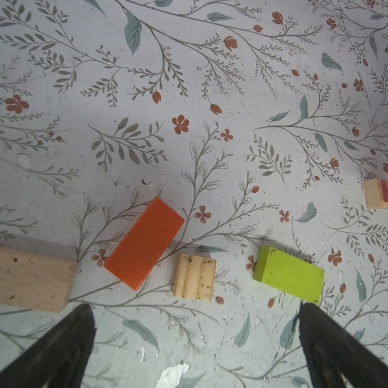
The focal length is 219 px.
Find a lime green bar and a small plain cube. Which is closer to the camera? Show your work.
Lime green bar: at (289, 273), depth ≈ 19.1 cm
Small plain cube: at (195, 281), depth ≈ 16.9 cm
Compare the depths: 16.9 < 19.1
Closer to the camera: small plain cube
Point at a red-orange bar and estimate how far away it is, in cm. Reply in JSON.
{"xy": [145, 242], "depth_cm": 16.4}
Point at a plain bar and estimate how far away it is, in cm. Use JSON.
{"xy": [17, 277], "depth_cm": 14.0}
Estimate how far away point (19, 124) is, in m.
0.167
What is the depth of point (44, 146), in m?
0.169
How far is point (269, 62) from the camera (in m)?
0.240
